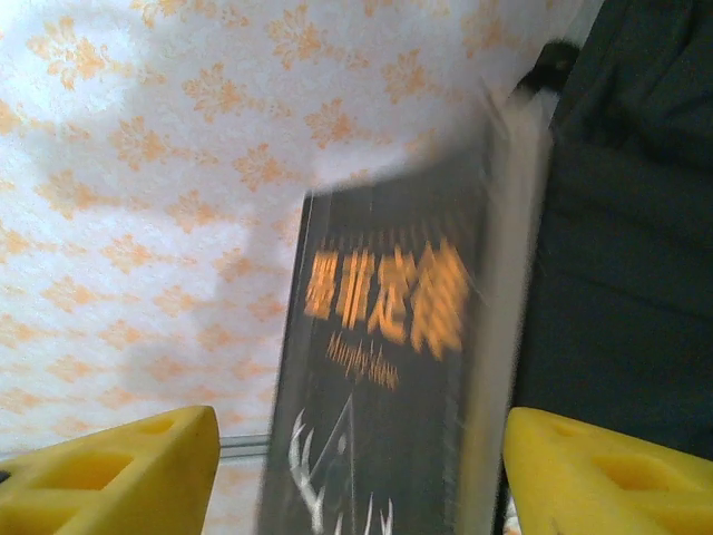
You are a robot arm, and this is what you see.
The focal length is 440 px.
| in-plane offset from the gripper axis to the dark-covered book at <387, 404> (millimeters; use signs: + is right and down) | (8, 33) |
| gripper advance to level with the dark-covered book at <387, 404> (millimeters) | 41 |
